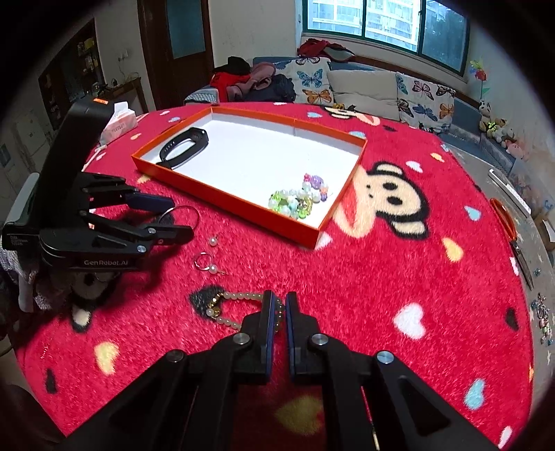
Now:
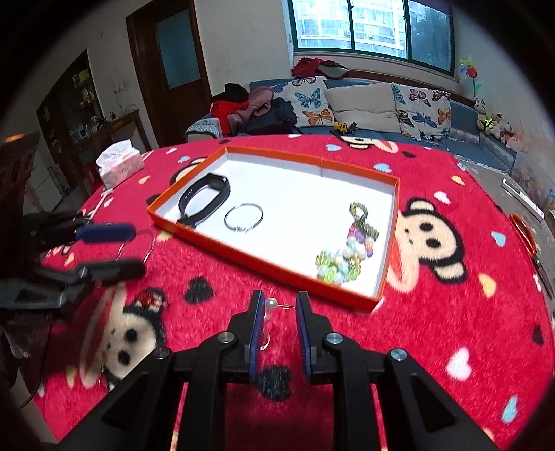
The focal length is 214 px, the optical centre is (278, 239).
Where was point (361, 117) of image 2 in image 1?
[361, 101]
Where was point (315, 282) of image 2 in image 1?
[261, 210]
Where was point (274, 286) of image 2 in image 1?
[227, 217]
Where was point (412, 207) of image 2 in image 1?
[378, 168]
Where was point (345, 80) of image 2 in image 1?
[350, 64]
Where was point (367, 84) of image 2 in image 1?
[371, 71]
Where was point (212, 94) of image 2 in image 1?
[215, 66]
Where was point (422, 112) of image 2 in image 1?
[424, 104]
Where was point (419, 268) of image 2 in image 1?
[375, 219]
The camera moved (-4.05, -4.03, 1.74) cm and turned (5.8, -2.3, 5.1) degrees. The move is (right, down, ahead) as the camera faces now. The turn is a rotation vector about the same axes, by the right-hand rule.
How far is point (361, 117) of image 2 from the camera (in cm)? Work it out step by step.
In image 1: (361, 101)
Lens distortion: too large to triangulate
Estimated depth ≈ 135.9 cm
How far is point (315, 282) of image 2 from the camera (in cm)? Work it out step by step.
In image 1: (261, 210)
Lens distortion: small
Corrected for the turn = (261, 210) rotated by (-5.8, 2.3, -5.1) degrees = (268, 233)
Parallax in y = 233 - 282 = -49 px
Pixels from centre = 233 - 239 = -6 px
Depth = (focal length * move down - pixels from centre * move ahead) / parallax = (214 * (-4.03) - (-6) * 1.74) / (-49) = (-862.42 - (-10.44)) / (-49) = -851.98 / (-49) = 17.4 cm
